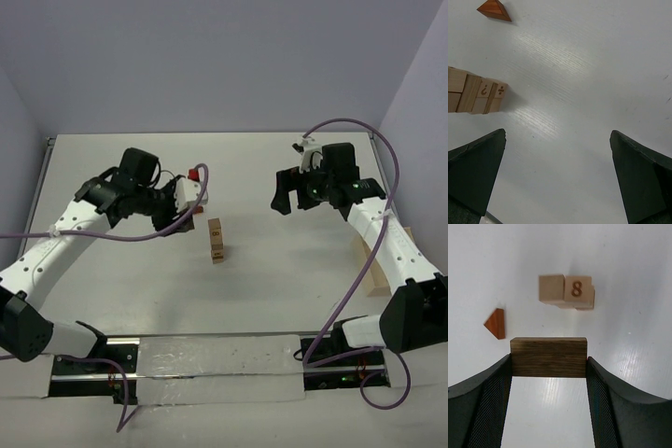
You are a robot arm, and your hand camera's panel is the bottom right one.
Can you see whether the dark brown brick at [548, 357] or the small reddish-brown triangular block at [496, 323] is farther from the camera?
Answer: I think the small reddish-brown triangular block.
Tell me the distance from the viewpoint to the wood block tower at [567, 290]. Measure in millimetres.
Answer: Estimated at 211 millimetres.
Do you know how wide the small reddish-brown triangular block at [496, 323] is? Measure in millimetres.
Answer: Around 38 millimetres across.
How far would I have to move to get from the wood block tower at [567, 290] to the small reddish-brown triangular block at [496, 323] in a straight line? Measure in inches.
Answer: approx 7 inches
